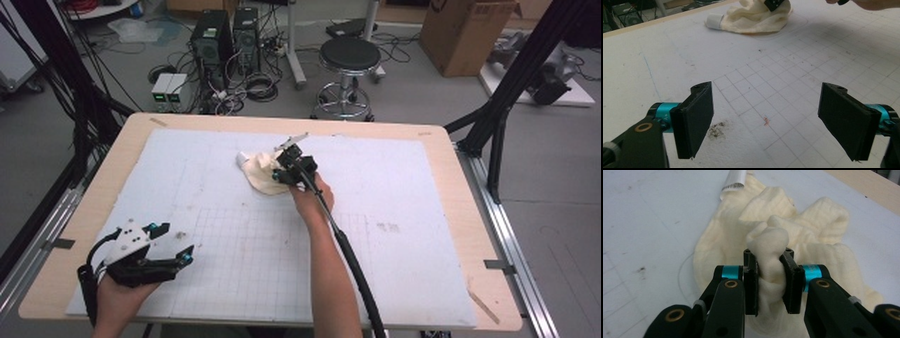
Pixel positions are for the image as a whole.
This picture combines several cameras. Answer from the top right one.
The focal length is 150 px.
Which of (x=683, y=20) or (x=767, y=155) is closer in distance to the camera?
(x=767, y=155)

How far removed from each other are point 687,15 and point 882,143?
454 millimetres

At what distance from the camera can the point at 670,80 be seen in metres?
0.220

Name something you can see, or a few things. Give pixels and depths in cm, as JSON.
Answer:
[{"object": "cloth", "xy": [757, 18], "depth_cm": 31.6}]

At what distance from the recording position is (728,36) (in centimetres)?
30.8

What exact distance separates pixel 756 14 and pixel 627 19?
1511 millimetres

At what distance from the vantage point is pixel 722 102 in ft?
0.617

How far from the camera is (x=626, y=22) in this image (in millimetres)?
1304

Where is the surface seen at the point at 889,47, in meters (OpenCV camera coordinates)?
(0.242, -0.063, 0.263)

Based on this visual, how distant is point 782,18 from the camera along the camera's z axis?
315mm

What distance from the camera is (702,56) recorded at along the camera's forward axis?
26.2cm

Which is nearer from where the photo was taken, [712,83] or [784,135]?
[784,135]

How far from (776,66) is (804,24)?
0.557 feet

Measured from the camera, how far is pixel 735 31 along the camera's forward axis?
318 mm

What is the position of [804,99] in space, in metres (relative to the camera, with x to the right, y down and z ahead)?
(0.066, 0.020, 0.187)

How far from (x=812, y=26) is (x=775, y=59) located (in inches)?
6.08

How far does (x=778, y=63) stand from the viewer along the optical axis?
0.240m

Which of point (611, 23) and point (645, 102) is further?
point (611, 23)
